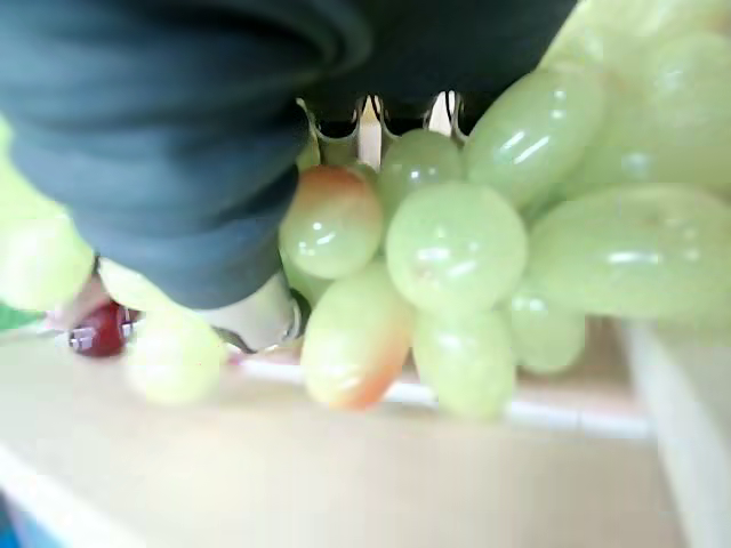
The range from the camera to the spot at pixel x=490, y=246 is 7.4 centimetres.
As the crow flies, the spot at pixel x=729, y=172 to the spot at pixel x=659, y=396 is 5.6 centimetres.
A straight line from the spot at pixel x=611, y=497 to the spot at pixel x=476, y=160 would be 8.2 centimetres long.
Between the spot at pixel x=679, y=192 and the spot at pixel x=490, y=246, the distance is 3.5 centimetres.
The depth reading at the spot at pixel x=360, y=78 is 6.4 centimetres.
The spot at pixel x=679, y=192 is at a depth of 6.8 centimetres.
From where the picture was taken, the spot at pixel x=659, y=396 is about 9.4 centimetres away.
